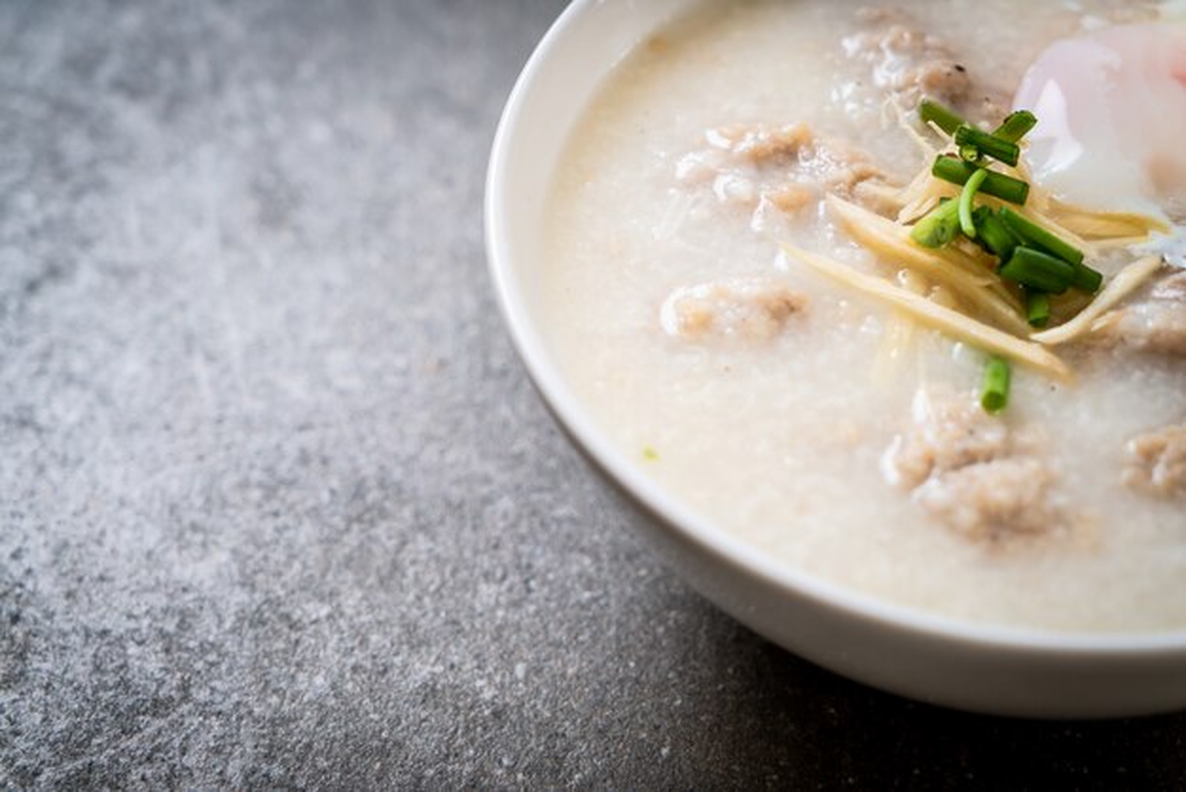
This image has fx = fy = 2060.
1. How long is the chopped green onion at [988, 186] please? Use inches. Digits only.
0.6
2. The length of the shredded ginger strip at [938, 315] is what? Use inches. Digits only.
1.7
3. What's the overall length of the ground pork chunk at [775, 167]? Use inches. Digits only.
1.3
